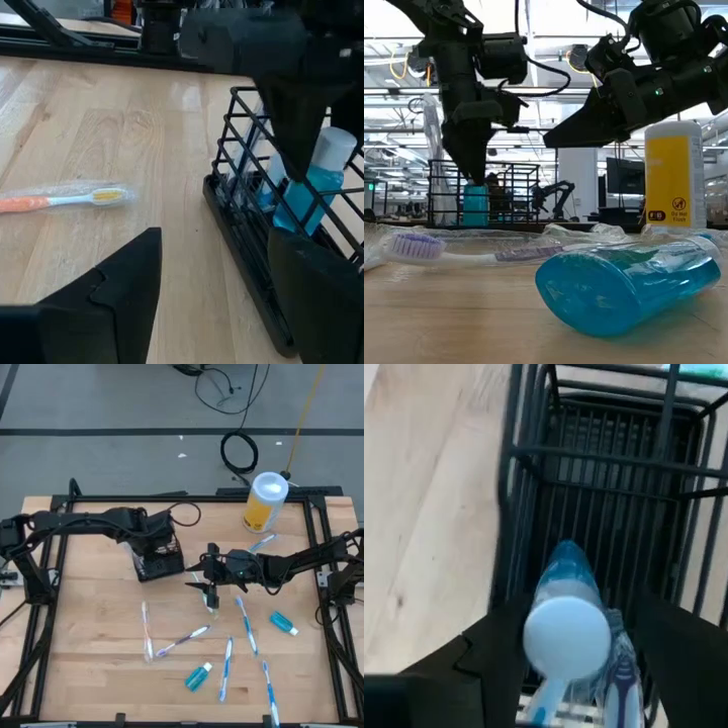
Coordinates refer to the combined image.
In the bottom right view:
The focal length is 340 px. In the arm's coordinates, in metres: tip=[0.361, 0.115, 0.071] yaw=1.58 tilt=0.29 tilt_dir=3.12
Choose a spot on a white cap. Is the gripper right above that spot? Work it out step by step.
White cap: pixel (567, 640)
Spot straight below the gripper: (581, 603)
Error right in the picture ~ -0.006 m
Error up in the picture ~ -0.002 m
Picture right, in the arm's axes = (cos(yaw), sin(yaw)) = (cos(1.58), sin(1.58)) = (-0.009, 1.000)
Picture up, in the arm's axes = (-sin(yaw), cos(yaw)) = (-1.000, -0.009)
Move = error right * picture right + error up * picture up = -0.006 * (-0.009, 1.000) + (-0.002) * (-1.000, -0.009) = (0.002, -0.006) m
New position = tip + move = (0.361, 0.115) + (0.002, -0.006) = (0.363, 0.109) m
Distance to move = sqrt(0.002**2 + (-0.006)**2) = 0.006 m
Lined up (within 0.02 m)? 0.006 < 0.02, so yes
